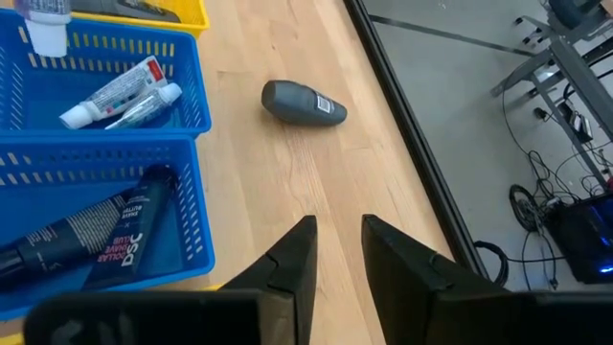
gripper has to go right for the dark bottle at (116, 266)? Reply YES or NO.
NO
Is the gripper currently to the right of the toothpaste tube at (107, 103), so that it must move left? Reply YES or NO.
YES
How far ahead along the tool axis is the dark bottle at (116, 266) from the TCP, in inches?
3.0 in
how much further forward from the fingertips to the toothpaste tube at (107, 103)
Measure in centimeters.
17.9 cm
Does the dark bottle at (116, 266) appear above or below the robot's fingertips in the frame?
below
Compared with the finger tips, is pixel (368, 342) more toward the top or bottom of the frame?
bottom
